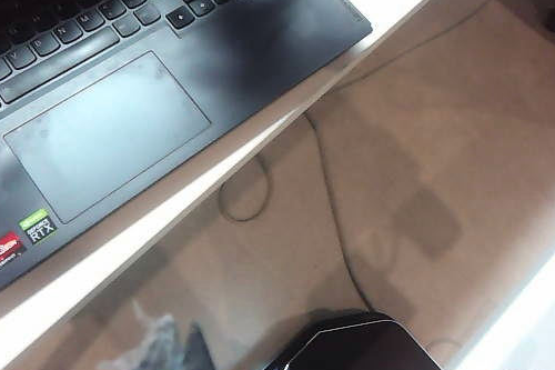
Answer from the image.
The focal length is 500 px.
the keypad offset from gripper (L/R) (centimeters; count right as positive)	-14.1
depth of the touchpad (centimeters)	35.0
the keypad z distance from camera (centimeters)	37.9
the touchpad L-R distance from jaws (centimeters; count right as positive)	-7.6
